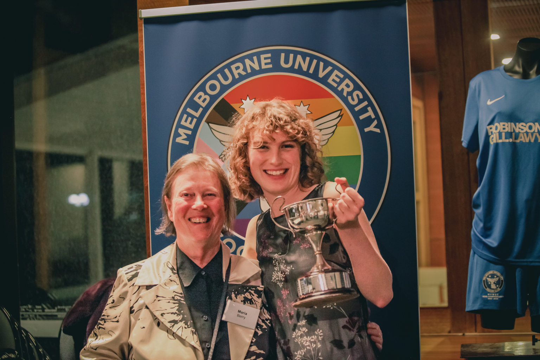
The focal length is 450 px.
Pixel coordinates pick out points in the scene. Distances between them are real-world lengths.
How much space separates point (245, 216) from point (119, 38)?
209 cm

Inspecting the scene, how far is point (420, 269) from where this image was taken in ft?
10.6

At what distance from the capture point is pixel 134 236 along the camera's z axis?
137 inches

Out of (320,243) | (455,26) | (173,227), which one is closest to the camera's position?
(320,243)

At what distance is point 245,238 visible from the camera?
2.28m

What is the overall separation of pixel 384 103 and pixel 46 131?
2745mm

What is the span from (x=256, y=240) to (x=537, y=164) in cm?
142

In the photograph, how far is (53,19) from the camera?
3.59 m

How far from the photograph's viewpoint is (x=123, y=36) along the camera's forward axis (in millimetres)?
3516

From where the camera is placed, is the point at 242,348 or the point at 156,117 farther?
the point at 156,117

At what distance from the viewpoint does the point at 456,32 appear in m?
3.08

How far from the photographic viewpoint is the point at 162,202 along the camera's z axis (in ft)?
7.00

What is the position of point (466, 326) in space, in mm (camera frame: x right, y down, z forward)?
(1323, 984, 3006)

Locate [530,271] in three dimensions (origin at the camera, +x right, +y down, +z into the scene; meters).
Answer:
(1.27, 0.44, 2.17)

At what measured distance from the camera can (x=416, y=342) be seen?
216cm

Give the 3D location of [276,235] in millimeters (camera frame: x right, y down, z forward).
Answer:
(31, 262, 2098)

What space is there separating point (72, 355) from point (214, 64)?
1544 mm

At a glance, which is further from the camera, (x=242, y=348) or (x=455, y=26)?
(x=455, y=26)

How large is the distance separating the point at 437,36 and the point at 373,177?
58.5 inches

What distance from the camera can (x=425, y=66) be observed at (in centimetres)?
315

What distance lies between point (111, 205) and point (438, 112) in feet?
8.31

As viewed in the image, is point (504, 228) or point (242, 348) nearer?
point (242, 348)

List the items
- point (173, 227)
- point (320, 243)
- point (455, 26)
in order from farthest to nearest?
point (455, 26), point (173, 227), point (320, 243)
